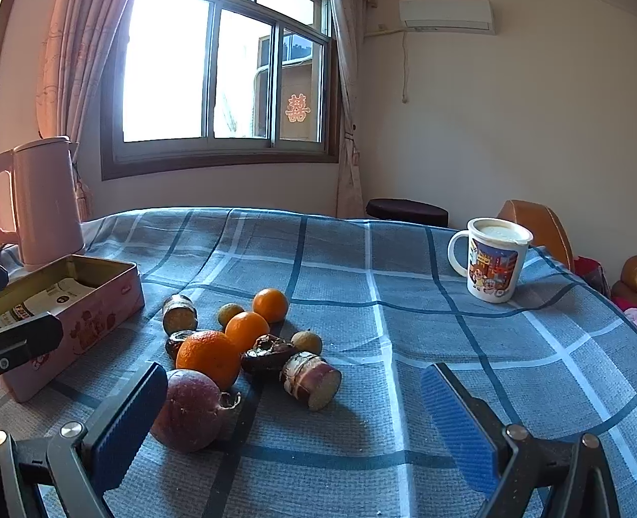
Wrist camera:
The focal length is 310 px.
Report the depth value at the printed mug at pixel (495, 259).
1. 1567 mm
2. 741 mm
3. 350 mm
3
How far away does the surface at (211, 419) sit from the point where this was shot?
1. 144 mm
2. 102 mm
1
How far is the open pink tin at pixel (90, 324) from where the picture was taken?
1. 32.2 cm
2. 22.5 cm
2
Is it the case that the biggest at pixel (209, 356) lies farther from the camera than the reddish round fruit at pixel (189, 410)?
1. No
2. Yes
2
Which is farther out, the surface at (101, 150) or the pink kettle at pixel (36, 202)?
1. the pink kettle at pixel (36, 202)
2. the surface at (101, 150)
2
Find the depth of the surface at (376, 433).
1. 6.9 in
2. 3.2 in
1
